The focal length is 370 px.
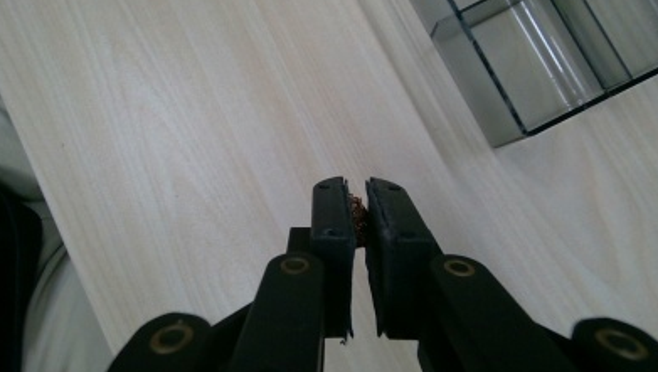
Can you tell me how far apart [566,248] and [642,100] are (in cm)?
8.2

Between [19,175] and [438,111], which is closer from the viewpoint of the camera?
[438,111]

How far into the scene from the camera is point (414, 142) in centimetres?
18.5

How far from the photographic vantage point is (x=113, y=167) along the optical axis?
191mm

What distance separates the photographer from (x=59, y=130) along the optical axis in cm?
19.2

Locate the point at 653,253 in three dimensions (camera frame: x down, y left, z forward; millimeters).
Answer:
(32, -156, 179)

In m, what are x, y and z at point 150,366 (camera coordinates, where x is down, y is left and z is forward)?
(0.025, 0.024, 0.049)

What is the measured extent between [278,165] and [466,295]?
0.137m

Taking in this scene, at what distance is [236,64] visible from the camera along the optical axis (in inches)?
7.52

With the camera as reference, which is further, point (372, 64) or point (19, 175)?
point (19, 175)

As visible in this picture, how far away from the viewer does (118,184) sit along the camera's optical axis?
19.0cm

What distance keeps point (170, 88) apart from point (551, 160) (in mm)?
198

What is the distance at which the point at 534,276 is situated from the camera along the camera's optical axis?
18.1cm

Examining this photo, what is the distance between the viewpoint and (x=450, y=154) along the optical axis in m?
0.184

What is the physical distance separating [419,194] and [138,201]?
0.146 meters

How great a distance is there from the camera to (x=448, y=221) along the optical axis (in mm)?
184

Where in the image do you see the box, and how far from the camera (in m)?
(544, 71), 0.184 m
